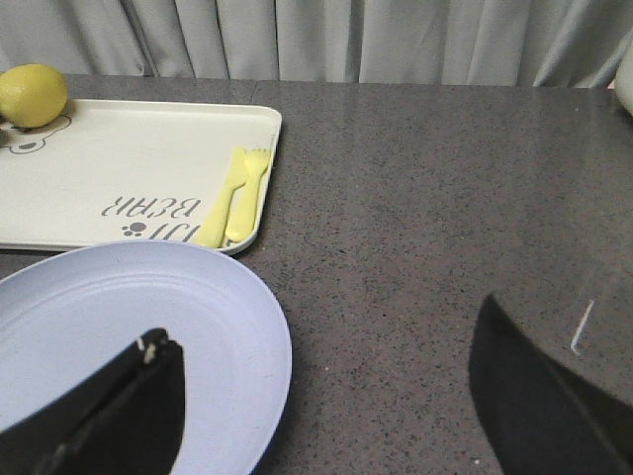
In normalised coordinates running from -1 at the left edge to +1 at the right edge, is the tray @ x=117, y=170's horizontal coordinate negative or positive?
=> negative
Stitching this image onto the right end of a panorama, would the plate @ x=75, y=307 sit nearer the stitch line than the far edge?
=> yes
